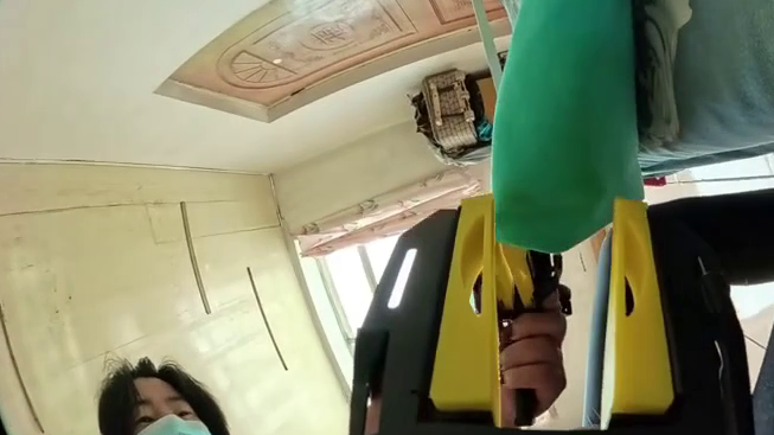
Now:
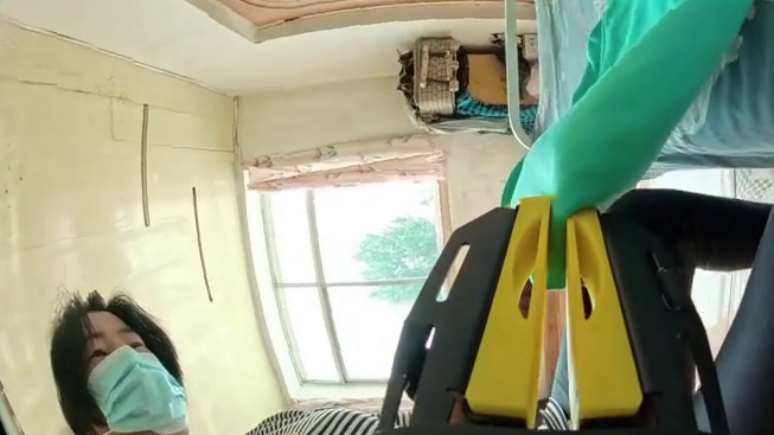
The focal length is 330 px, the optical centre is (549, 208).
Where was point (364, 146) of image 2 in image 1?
[401, 193]
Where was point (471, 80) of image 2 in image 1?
[485, 105]
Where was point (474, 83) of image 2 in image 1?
[489, 108]
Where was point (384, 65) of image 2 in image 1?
[399, 112]
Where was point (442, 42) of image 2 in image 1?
[448, 75]
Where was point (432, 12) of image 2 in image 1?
[428, 50]
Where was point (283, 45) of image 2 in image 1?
[298, 118]
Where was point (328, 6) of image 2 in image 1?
[328, 71]
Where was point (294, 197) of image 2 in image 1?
[347, 255]
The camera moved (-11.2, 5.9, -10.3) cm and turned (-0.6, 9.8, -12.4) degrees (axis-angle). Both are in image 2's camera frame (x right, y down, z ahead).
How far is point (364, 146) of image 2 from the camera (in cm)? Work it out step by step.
Match in image 1: (401, 193)
Lens distortion: too large to triangulate
Depth by eye ≈ 320.6 cm
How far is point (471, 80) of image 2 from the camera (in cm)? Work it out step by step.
Match in image 1: (485, 105)
Lens distortion: too large to triangulate
Depth by eye ≈ 271.0 cm
